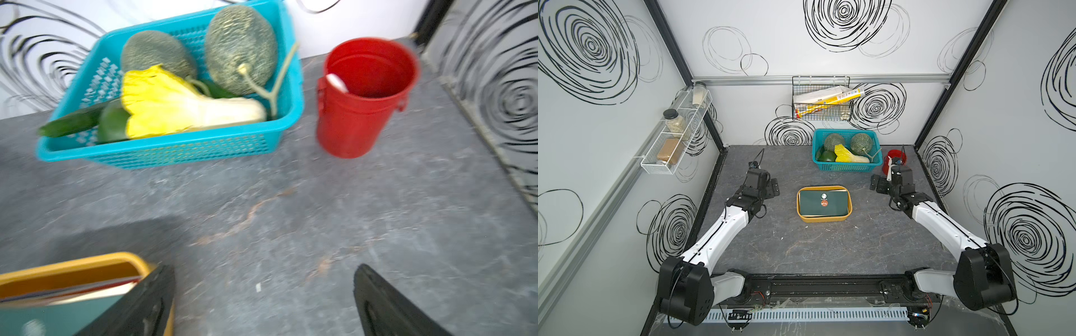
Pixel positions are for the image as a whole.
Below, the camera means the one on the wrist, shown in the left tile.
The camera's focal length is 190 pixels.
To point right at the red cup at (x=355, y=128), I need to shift eleven centimetres to the right and two centimetres up.
